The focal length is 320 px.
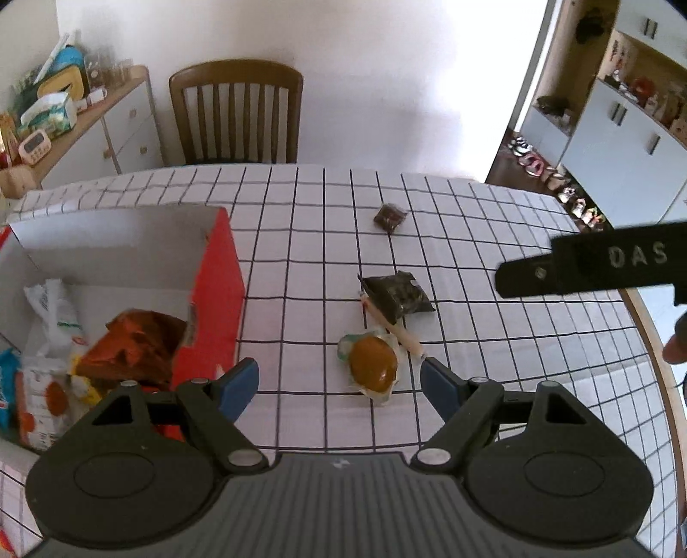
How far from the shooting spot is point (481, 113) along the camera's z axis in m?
0.93

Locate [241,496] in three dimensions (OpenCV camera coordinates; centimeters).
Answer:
(-1.7, 3.7, 4.5)

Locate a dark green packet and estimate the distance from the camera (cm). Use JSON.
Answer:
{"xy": [396, 294], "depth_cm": 26.3}

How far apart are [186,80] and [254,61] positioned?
0.22 meters

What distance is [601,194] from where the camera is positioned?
1537mm

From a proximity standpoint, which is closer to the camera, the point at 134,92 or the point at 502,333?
the point at 502,333

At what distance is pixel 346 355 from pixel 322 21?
0.90 meters

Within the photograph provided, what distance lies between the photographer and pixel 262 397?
0.24m

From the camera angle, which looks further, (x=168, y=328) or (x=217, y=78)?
(x=217, y=78)

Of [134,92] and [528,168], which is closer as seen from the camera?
[134,92]

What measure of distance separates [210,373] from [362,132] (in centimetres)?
99.7

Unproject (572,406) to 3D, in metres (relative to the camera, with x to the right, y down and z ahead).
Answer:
(0.064, 0.033, 0.067)

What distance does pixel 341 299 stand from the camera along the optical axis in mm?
301

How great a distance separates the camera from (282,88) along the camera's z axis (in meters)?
0.75

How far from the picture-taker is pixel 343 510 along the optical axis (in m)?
0.04

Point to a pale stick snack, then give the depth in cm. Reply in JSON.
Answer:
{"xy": [401, 332], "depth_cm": 27.7}

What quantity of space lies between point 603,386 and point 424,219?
0.30 metres

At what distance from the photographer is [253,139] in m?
0.91

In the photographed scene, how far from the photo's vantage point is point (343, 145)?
102.8cm
